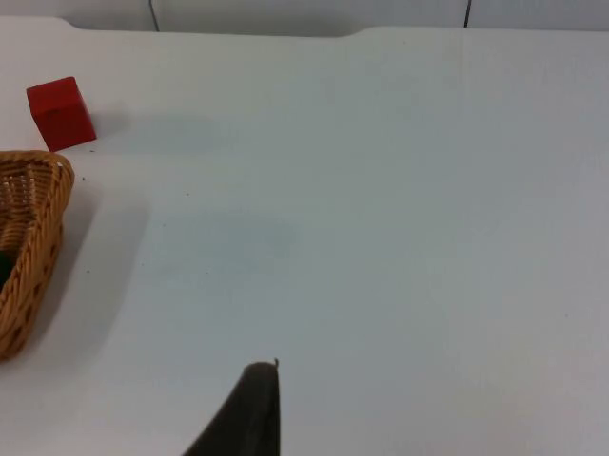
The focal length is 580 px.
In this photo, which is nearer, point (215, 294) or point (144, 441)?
point (144, 441)

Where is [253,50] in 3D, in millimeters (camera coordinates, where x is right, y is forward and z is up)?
(-60, 709, 236)

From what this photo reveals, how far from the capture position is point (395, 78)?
65.9cm

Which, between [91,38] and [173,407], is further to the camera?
[91,38]

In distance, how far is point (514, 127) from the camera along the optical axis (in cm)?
59.4

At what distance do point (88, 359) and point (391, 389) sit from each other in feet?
0.749

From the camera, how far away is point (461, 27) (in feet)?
2.379

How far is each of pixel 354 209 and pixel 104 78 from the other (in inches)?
14.12

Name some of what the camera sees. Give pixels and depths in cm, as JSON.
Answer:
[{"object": "red cube", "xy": [62, 113], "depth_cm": 57.5}]

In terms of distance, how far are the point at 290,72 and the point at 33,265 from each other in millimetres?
377

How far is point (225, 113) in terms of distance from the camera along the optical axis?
24.88 inches

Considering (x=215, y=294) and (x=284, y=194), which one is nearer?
(x=215, y=294)

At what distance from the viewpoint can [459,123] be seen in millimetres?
602

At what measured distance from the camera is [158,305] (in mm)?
472

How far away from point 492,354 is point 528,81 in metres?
0.355

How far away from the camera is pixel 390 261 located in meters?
0.489

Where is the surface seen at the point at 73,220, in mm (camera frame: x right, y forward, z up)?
(-211, 538, 22)

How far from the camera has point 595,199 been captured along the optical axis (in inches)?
20.65
